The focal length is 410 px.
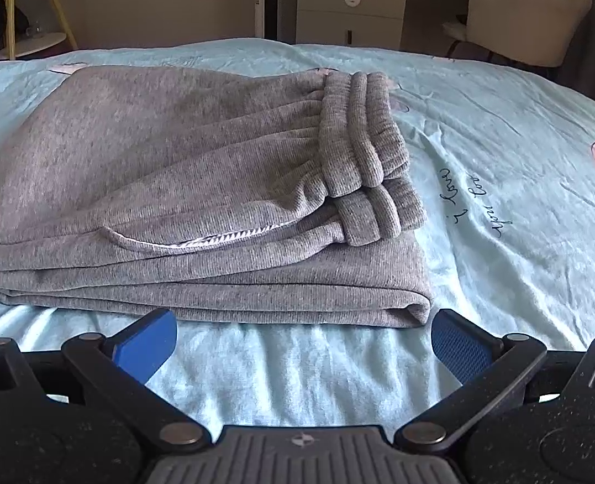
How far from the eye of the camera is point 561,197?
33.2cm

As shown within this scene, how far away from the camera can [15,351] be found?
0.074 metres

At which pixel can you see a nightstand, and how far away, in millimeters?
[350, 12], 1293 millimeters

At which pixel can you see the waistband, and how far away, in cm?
(364, 140), 22.9 cm

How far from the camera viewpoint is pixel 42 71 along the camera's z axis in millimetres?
562

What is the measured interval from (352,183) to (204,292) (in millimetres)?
102

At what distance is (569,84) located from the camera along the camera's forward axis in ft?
4.319

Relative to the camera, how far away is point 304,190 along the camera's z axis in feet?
0.728

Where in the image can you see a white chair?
[527, 24]

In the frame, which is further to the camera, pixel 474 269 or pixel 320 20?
pixel 320 20

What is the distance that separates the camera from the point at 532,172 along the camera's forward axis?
1.189 feet

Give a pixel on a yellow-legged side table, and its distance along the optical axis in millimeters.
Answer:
[10, 16], 1298 millimeters

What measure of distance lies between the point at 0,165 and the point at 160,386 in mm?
209

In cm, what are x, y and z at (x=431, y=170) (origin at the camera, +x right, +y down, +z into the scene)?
(12.3, -6.4, 36.2)

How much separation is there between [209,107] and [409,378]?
0.245 meters

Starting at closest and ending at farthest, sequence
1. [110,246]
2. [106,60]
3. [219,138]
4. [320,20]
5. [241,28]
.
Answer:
[110,246]
[219,138]
[106,60]
[320,20]
[241,28]

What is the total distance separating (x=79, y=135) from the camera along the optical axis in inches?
11.21

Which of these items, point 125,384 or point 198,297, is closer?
point 125,384

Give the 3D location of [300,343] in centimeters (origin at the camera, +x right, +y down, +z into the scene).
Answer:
(0.2, 5.9, 23.7)

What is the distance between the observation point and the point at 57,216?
0.787ft

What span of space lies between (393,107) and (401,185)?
0.860 feet
